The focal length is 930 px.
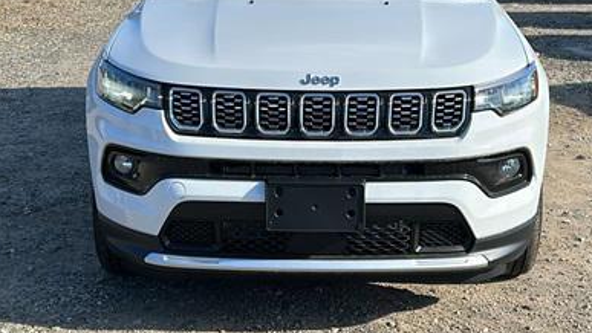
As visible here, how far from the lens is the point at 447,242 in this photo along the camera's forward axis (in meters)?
3.39

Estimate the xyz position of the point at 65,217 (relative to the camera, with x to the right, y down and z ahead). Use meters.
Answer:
(-1.18, 0.26, 4.81)

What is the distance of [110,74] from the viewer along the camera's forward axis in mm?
3552

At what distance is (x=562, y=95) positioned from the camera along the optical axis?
7.82 m

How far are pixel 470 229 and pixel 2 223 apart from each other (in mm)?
2536

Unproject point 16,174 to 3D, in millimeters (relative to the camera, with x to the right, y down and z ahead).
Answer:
(-1642, 47, 5511)

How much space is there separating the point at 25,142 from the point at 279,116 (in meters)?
3.41

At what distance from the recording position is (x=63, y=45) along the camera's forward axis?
10454 millimetres

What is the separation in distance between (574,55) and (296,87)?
7190 millimetres

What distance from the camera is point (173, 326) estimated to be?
12.1 ft

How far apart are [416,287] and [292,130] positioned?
1.10m

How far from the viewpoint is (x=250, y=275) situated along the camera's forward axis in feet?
11.0

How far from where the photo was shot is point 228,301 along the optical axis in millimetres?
3884

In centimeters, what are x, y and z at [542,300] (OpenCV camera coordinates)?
(104, 56, 390)

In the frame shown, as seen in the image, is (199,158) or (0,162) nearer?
(199,158)

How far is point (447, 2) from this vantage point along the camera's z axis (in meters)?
4.13

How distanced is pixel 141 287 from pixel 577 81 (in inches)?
221

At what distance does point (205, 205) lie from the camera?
10.7 feet

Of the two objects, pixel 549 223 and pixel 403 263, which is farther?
pixel 549 223

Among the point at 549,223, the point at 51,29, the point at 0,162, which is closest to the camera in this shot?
the point at 549,223

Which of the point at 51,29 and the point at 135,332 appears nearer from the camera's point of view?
the point at 135,332

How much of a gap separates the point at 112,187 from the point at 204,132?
1.45 ft

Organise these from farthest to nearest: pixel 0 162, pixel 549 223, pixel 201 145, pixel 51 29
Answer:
pixel 51 29 > pixel 0 162 > pixel 549 223 > pixel 201 145
